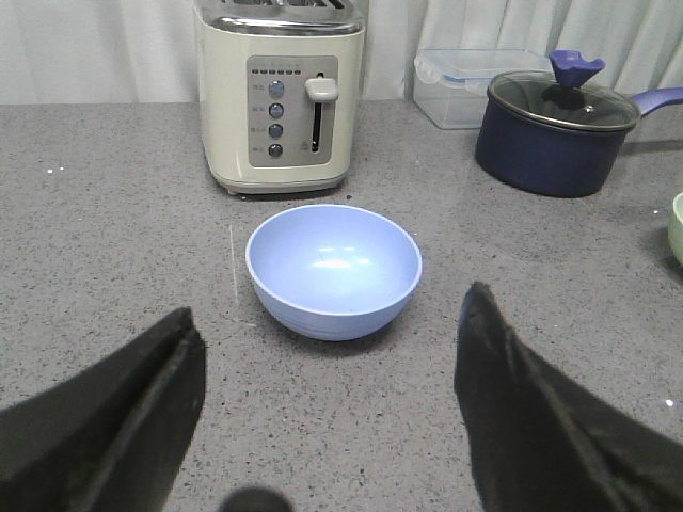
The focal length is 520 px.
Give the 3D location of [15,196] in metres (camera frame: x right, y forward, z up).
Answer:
(-0.317, 0.517, 0.037)

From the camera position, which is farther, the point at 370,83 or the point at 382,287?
the point at 370,83

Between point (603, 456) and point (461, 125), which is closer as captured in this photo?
point (603, 456)

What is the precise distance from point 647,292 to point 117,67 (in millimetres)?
657

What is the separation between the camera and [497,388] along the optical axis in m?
0.10

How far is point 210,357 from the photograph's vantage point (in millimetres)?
380

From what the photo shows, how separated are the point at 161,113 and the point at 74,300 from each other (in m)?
0.35

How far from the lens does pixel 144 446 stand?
0.08 metres

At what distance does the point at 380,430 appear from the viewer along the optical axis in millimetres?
344

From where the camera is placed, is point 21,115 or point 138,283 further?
point 21,115

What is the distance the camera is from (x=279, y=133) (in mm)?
497

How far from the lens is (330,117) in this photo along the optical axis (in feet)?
1.65

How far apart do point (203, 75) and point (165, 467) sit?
1.537 feet

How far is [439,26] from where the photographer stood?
0.75m

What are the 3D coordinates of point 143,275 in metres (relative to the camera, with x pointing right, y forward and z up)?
(-0.166, 0.442, -0.035)

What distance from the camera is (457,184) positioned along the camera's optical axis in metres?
0.61

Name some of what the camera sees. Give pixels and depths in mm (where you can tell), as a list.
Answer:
- blue bowl [334,271]: 453 mm
- white toaster [281,96]: 477 mm
- navy lidded saucepan [553,133]: 552 mm
- clear plastic box [459,85]
- grey speckled counter [107,213]: 507 mm
